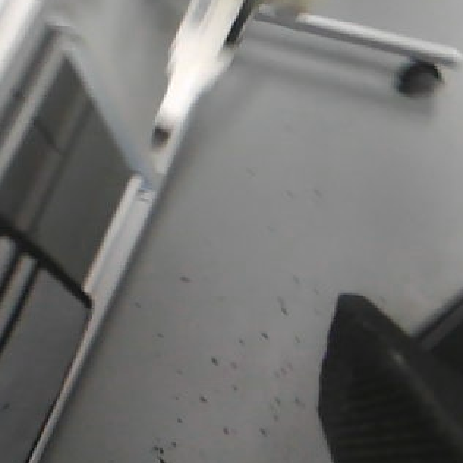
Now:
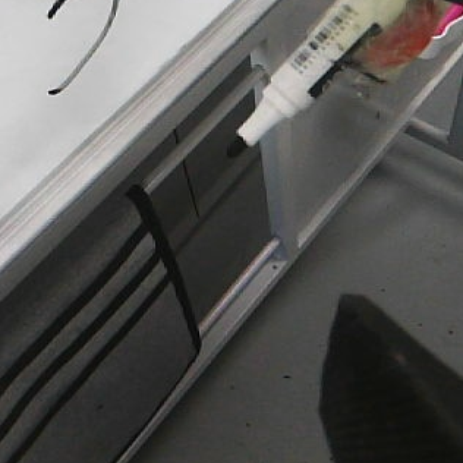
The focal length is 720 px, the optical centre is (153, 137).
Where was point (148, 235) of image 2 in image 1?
[4, 239]
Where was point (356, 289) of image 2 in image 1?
[226, 178]
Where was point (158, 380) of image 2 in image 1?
[59, 353]
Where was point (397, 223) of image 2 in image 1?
[248, 104]
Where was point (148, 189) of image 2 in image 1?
out of view
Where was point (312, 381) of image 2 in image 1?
[208, 276]
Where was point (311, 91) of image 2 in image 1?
moved
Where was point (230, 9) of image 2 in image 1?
out of view
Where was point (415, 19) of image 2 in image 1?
moved
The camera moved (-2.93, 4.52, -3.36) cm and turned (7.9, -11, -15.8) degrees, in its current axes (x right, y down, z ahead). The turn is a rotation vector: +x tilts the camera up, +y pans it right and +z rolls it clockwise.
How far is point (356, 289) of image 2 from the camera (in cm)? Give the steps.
Match in image 1: (226, 178)
Lens distortion: small
Without the rotation = (226, 178) rotated by (-7.9, 11, 15.8) degrees = (342, 321)
Disparity in y = 321 − 289 = 32 px
Pixels from centre = 321 − 137 = 184 px
Depth = (focal length × move down − pixels from centre × move ahead) ÷ disparity = (720 × 4.52 − 184 × (-3.36)) ÷ 32 = (3254.4 − (-618.24)) ÷ 32 = 3872.64 ÷ 32 = 121.0 cm
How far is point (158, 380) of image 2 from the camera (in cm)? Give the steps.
Match in image 1: (59, 353)
Lens distortion: small
Without the rotation = (59, 353) rotated by (-7.9, 11, 15.8) degrees = (124, 445)
Disparity in y = 445 − 380 = 65 px
Pixels from centre = 445 − 137 = 308 px
Depth = (focal length × move down − pixels from centre × move ahead) ÷ disparity = (720 × 4.52 − 308 × (-3.36)) ÷ 65 = (3254.4 − (-1034.88)) ÷ 65 = 4289.28 ÷ 65 = 66.0 cm
